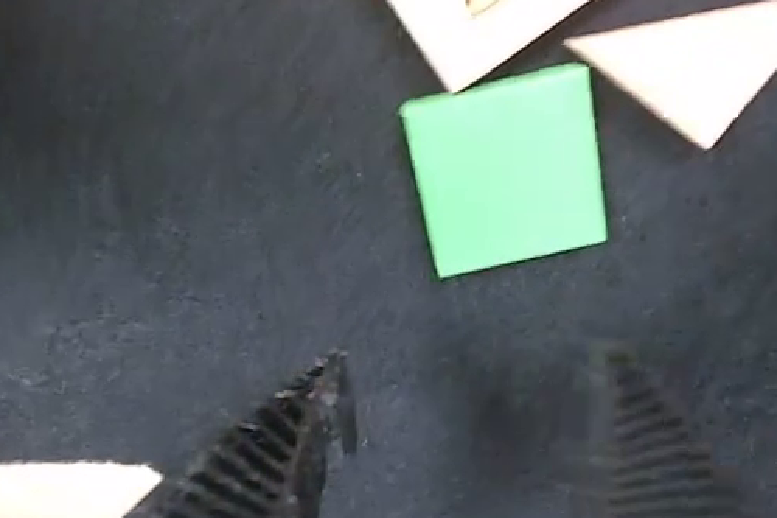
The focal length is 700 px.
width of the green square in scene: 3.7 cm.
the green square camera distance: 14.3 cm.
